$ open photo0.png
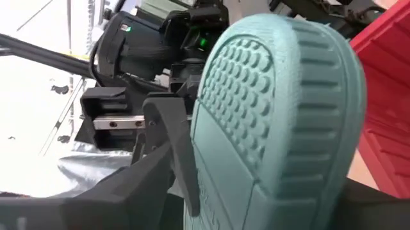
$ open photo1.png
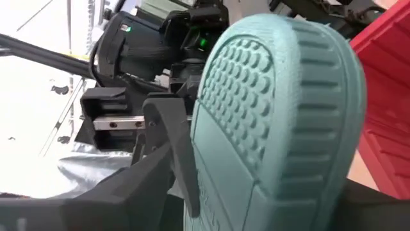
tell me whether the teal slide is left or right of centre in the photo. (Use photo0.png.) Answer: Right
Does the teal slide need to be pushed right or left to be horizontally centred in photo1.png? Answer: Left
